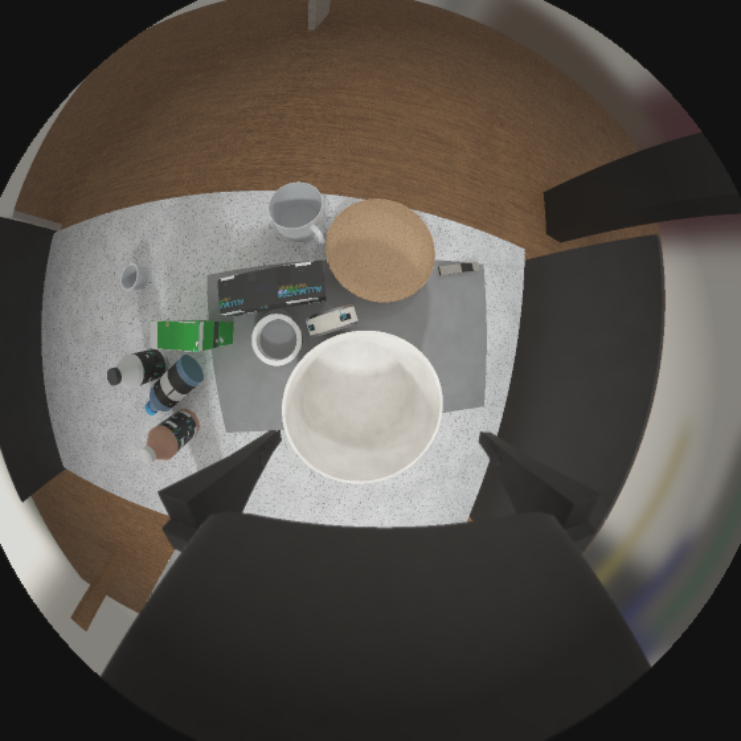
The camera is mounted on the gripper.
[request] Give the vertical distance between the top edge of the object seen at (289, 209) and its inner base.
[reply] Around 0.08 m
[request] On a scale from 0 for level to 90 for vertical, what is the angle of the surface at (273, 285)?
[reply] Around 0 deg
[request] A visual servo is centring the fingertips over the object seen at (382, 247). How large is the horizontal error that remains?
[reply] Around 0.21 m
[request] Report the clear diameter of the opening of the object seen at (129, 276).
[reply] Around 0.05 m
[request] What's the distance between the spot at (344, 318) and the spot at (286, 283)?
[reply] Around 0.11 m
